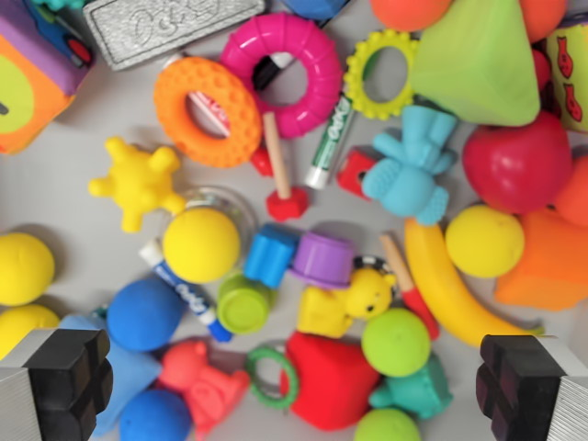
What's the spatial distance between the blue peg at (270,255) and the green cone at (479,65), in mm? 214 mm
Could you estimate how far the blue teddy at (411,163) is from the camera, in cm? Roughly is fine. 37 cm
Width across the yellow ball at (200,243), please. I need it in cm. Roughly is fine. 6 cm
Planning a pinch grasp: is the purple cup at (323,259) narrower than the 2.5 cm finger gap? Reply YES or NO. NO
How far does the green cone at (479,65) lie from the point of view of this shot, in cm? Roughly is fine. 30 cm
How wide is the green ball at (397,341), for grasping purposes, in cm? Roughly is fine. 6 cm
